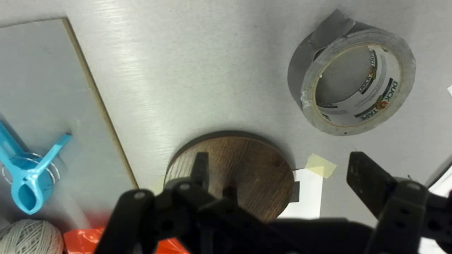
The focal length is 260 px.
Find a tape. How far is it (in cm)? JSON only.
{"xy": [349, 116], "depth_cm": 26.3}
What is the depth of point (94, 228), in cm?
35.9
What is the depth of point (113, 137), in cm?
30.3
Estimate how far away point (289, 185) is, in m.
0.34
